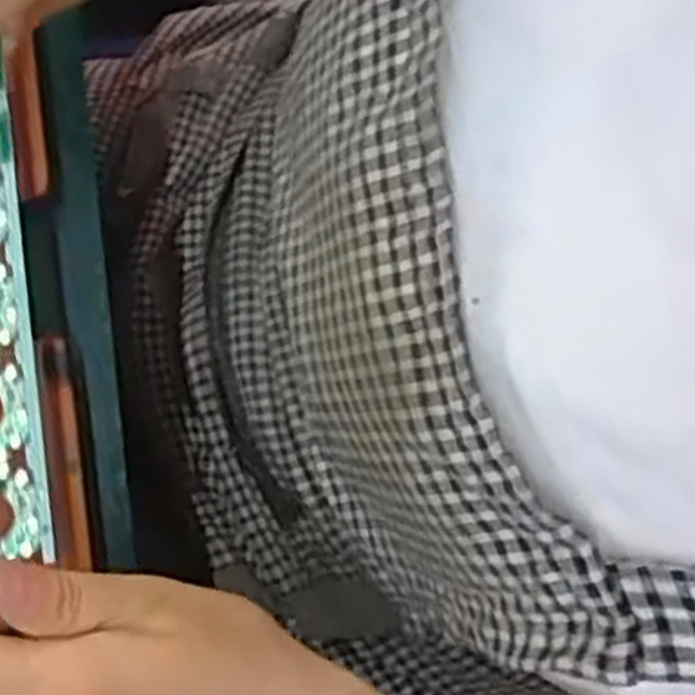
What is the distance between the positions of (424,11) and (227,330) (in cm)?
20.0

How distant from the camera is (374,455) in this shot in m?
0.329

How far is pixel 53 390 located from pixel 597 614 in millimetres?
188

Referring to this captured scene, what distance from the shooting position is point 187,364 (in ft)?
1.473

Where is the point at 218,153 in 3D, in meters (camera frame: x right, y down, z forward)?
(-0.066, -0.097, 0.494)

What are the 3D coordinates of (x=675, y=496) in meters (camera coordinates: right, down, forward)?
(0.063, 0.029, 0.216)

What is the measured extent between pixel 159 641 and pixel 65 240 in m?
0.161

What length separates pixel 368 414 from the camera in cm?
32.9

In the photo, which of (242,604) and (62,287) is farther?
(62,287)

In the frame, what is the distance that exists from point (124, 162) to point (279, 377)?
0.530 ft

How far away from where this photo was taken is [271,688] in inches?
11.58

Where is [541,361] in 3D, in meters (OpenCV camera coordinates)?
(0.040, 0.003, 0.228)

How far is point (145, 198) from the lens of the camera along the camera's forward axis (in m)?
0.486

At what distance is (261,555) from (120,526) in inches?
4.35

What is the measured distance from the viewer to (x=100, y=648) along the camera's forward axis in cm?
26.2

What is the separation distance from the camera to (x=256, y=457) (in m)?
0.408

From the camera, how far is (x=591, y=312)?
0.225 m

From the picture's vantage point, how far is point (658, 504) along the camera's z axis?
21.9cm

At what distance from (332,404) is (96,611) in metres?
0.118
